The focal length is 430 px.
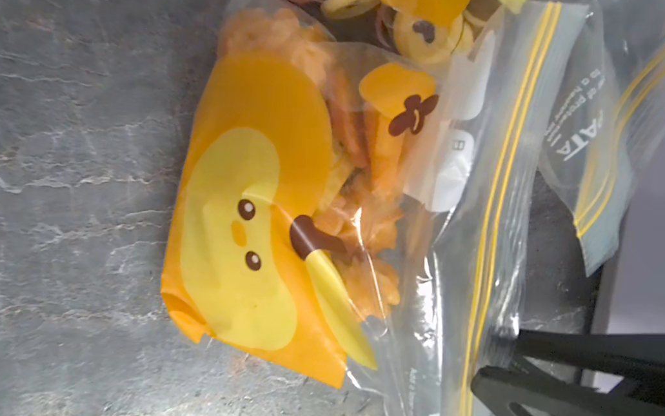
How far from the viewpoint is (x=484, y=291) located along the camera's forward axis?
0.186m

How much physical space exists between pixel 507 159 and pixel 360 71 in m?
0.064

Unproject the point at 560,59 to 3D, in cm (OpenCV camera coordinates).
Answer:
(8.0, -4.9, 16.5)

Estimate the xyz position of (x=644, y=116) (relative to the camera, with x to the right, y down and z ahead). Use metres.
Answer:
(0.140, -0.039, 0.214)

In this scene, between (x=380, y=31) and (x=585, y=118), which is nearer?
(x=585, y=118)

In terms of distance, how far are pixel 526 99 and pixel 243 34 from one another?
0.111 m

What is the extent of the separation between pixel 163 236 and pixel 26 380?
84mm

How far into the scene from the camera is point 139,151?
19.0cm

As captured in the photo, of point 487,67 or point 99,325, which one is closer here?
point 487,67

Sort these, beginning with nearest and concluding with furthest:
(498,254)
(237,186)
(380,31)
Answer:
1. (237,186)
2. (498,254)
3. (380,31)

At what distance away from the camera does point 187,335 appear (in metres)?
0.187

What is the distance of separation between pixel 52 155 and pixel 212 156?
76 millimetres

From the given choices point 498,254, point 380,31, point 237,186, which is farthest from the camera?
point 380,31

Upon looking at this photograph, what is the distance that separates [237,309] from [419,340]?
0.075 meters

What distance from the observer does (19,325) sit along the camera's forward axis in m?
0.176

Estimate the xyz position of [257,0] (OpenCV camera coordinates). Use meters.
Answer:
(-0.035, -0.089, 0.197)

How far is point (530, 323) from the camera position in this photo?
0.918 ft

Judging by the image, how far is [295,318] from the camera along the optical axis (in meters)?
0.165

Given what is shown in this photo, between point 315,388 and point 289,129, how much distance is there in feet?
0.452

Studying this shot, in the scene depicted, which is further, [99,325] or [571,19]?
[99,325]

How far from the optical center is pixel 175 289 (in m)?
0.177

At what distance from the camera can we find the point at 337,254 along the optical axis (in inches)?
6.79

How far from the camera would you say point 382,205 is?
0.177 metres
